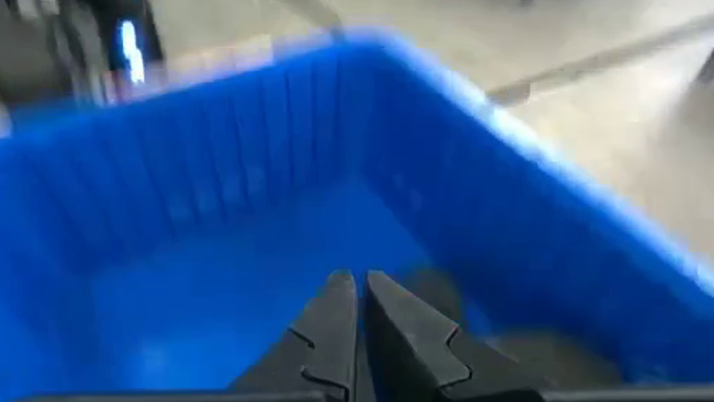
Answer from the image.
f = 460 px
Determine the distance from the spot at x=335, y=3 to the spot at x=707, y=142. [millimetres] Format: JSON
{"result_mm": 2240}

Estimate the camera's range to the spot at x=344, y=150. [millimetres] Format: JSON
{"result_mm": 600}

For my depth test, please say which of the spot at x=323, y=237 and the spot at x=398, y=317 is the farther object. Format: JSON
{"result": "spot at x=323, y=237"}

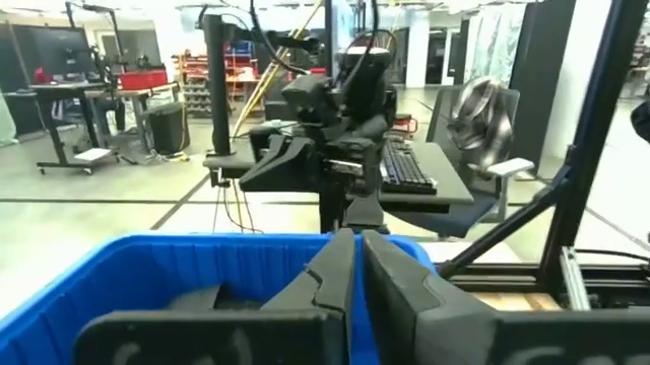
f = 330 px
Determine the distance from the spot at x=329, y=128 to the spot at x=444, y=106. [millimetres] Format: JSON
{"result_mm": 1842}

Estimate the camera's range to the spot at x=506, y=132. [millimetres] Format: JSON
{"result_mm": 1694}

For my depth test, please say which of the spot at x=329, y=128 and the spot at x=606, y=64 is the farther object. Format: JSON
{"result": "spot at x=606, y=64"}

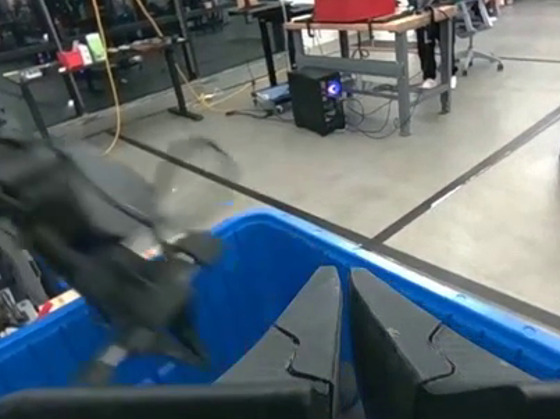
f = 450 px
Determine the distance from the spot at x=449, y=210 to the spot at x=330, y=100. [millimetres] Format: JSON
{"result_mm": 1569}

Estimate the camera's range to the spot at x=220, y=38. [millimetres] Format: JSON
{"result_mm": 5538}

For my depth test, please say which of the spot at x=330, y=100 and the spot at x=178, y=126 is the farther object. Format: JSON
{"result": "spot at x=178, y=126"}

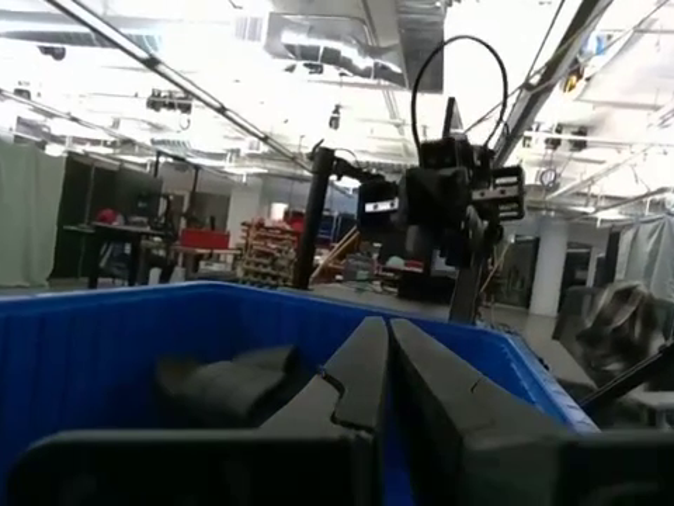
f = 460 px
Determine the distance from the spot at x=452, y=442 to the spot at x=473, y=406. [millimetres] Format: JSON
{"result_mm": 6}

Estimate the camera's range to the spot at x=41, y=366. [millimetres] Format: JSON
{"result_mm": 383}

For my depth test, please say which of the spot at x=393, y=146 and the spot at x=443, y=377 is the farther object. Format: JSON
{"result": "spot at x=393, y=146"}

